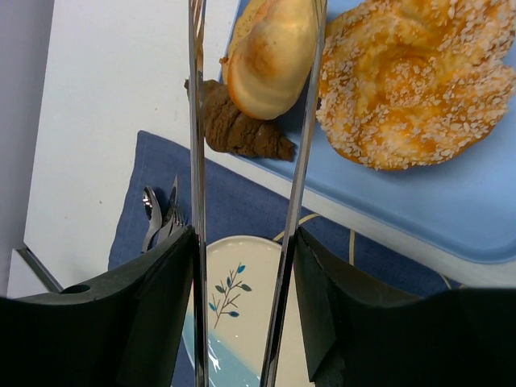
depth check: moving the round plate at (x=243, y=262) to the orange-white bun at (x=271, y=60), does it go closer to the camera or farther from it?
Closer.
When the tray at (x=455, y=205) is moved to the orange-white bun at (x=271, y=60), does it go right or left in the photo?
Left.
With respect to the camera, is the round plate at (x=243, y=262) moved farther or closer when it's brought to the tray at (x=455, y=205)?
Closer.
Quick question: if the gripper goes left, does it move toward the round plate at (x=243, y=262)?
Yes.
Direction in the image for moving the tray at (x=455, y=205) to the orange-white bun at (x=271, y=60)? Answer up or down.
Up.
